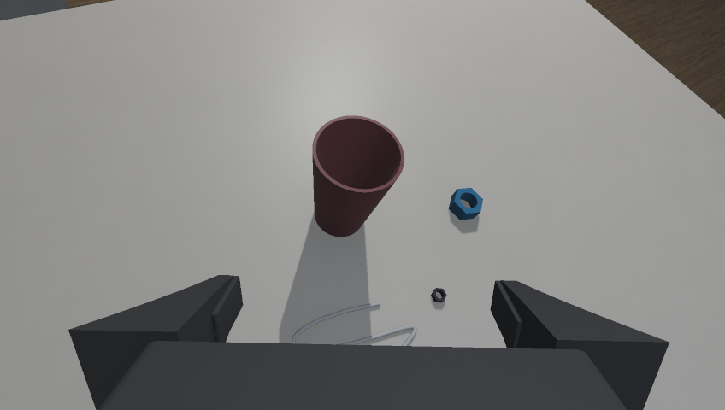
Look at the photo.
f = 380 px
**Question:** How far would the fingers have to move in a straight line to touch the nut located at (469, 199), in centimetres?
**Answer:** about 32.0 centimetres

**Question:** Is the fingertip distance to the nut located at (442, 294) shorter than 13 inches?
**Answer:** yes

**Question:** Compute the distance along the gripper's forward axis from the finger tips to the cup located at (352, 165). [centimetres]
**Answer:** about 23.7 centimetres

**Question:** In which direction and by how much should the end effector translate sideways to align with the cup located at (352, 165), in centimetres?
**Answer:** left: 1.6 centimetres

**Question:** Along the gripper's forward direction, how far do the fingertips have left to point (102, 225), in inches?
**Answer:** about 7.4 inches

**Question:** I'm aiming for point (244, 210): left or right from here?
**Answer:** left

